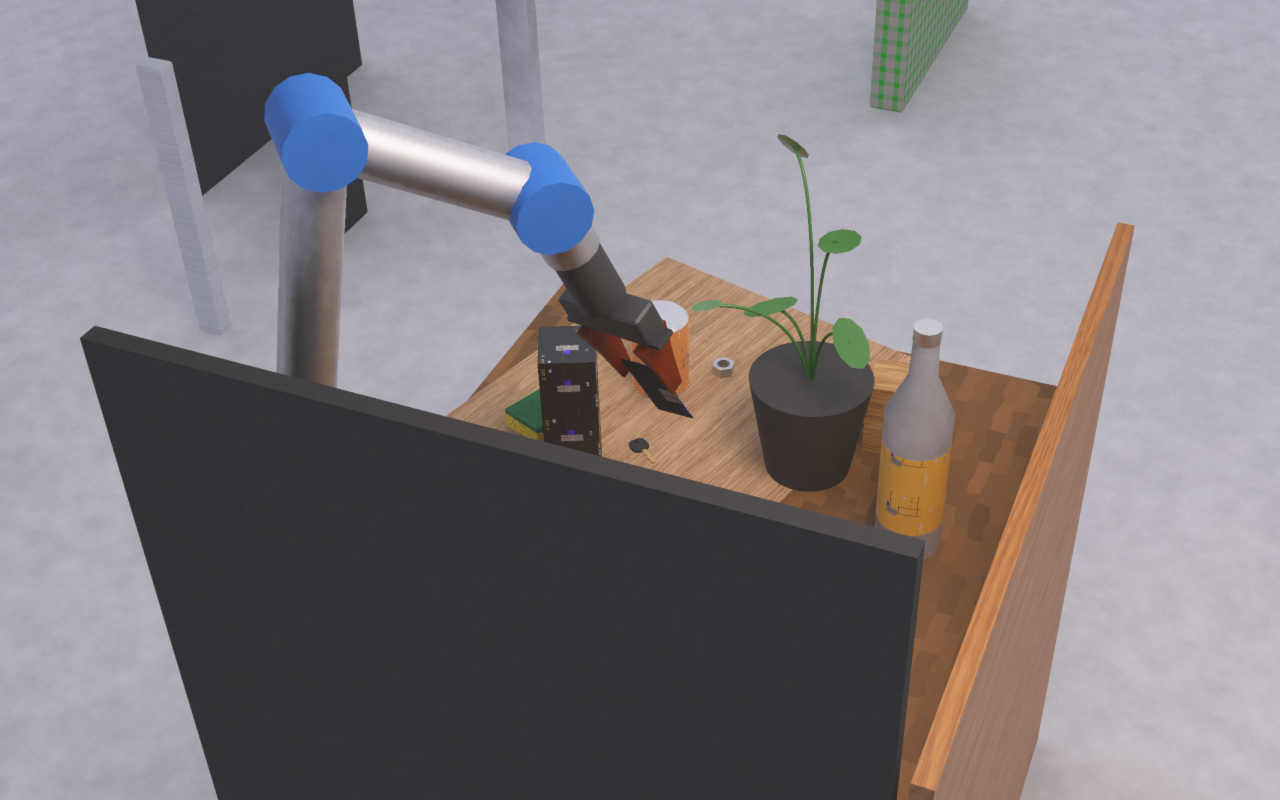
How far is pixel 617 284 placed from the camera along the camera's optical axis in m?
1.548

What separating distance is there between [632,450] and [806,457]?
0.234 meters

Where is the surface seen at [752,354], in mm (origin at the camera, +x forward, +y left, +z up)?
(2149, -150, 61)

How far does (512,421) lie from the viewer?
6.652 feet

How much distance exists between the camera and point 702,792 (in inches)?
55.05

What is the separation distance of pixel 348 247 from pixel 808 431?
6.708 feet

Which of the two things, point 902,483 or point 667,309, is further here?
point 667,309

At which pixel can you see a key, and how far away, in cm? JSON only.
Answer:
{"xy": [641, 447], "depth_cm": 199.8}

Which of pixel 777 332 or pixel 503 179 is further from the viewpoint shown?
pixel 777 332

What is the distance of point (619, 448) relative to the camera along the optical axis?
2.003m

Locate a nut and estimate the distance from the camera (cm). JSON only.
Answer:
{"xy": [723, 367], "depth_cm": 212.6}

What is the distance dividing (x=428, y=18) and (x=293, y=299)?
3.346 meters

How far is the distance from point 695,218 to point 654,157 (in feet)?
0.991

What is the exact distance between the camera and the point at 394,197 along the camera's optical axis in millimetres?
3834

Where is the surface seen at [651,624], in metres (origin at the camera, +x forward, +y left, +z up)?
(1.294, -0.009, -0.180)

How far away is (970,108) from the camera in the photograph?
4.101 m

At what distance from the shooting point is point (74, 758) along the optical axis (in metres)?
2.517

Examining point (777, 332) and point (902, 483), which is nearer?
point (902, 483)

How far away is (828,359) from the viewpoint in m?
1.915
